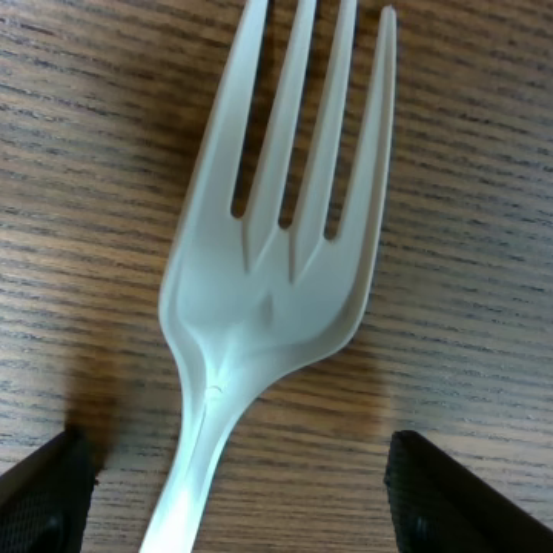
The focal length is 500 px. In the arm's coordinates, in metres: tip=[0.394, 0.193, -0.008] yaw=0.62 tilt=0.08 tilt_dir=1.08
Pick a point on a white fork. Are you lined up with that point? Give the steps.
White fork: at (264, 289)
Spot straight below the gripper: (237, 438)
Error right in the image ≈ 0.004 m
Error up in the image ≈ 0.033 m
Image right, in the arm's axes = (cos(yaw), sin(yaw)) = (cos(0.62), sin(0.62)) = (0.814, 0.581)
Image up, in the arm's axes = (-sin(yaw), cos(yaw)) = (-0.581, 0.814)
Move = error right * image right + error up * image up = 0.004 * (0.814, 0.581) + 0.033 * (-0.581, 0.814) = (-0.016, 0.029) m
Goal = tip + move = (0.394, 0.193) + (-0.016, 0.029) = (0.378, 0.222) m
Distance to move = sqrt((-0.016)^2 + 0.029^2) = 0.033 m
Lined up (within 0.02 m)? 0.033 >= 0.02, so no
